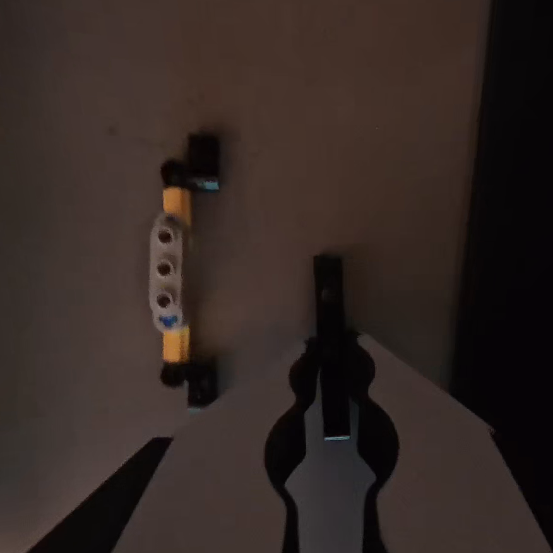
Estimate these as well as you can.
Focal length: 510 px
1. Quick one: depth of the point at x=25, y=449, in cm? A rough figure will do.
15 centimetres
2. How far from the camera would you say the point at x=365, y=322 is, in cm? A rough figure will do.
15 centimetres
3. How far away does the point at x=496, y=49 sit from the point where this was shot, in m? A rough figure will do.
0.16 metres
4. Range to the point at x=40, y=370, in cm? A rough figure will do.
16 centimetres
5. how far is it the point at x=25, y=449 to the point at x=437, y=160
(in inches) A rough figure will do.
6 inches
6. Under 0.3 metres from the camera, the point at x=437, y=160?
yes
